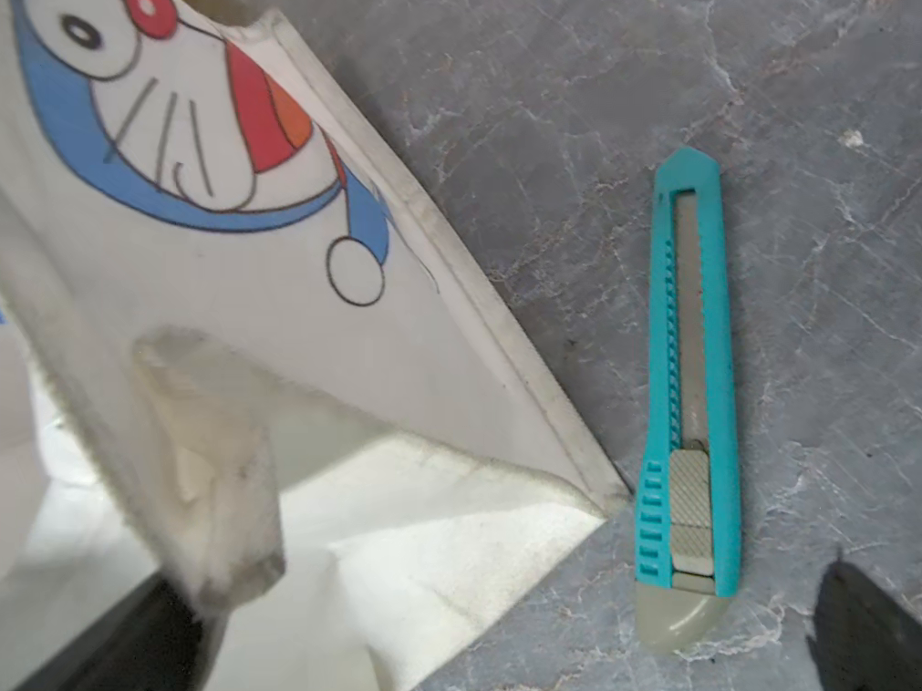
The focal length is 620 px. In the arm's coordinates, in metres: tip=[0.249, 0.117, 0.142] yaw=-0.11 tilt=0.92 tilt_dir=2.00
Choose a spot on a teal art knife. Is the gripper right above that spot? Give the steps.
Teal art knife: pixel (686, 506)
Spot straight below the gripper: (717, 532)
Offset right in the picture ≈ -0.009 m
Offset up in the picture ≈ 0.006 m
Picture right, in the arm's axes = (cos(yaw), sin(yaw)) = (cos(-0.11), sin(-0.11)) = (0.994, -0.110)
Picture up, in the arm's axes = (-sin(yaw), cos(yaw)) = (0.110, 0.994)
Move = offset right × picture right + offset up × picture up = -0.009 × (0.994, -0.110) + 0.006 × (0.110, 0.994) = (-0.008, 0.007) m
Target = tip + move = (0.249, 0.117) + (-0.008, 0.007) = (0.241, 0.124) m
Distance to move = √((-0.008)² + 0.007²) = 0.011 m
Lined up (within 0.02 m)? 0.011 < 0.02, so yes
